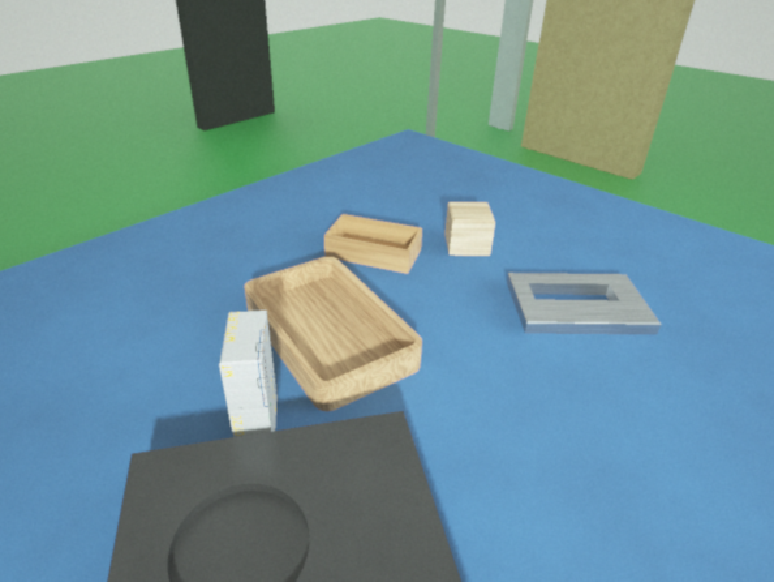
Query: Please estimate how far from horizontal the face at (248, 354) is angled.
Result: 1 deg
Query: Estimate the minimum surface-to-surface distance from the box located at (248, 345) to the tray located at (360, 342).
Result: 1.6 centimetres
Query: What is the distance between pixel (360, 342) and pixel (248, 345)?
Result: 10.5 centimetres
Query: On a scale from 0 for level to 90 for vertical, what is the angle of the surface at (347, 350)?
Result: 0 deg
